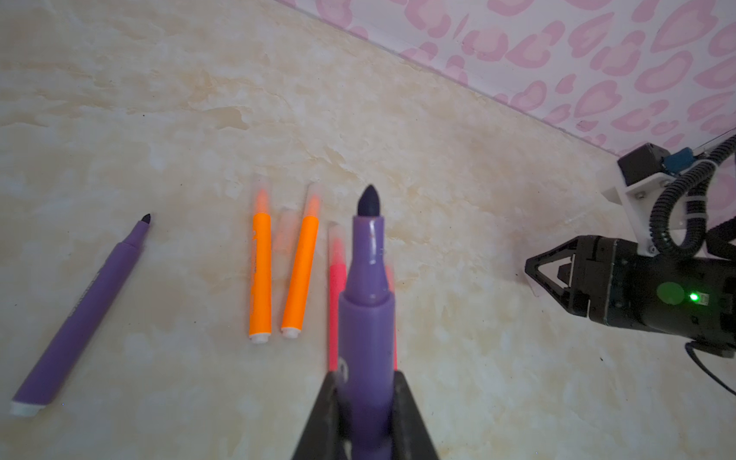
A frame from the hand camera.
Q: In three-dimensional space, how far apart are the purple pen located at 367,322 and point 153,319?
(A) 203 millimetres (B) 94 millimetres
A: (A)
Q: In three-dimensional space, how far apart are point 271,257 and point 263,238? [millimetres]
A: 17 millimetres
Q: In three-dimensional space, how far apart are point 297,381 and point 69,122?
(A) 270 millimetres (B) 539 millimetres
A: (A)
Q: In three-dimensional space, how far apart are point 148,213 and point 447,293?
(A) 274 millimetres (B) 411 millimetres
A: (A)
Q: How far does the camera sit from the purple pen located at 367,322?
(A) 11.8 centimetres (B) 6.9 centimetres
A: (B)
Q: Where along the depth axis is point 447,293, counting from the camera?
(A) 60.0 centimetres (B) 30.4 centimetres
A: (B)
